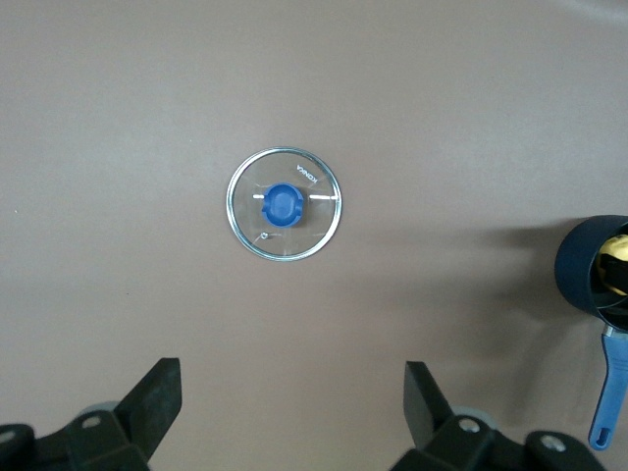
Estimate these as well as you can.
Which way would you flick the blue handle, right or left from the camera's view, to shrink its gap to the blue knob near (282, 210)? left
If a divider were set up midway between the blue knob and the blue handle, which compartment would the blue knob end up in, from the camera's view: left or right? left
If you crop this photo a little at a time from the top edge, which of the blue knob or the blue handle gets cut off first? the blue knob
If you rotated this photo by 180 degrees, would the blue handle be the higher of the two, compared with the blue knob? yes
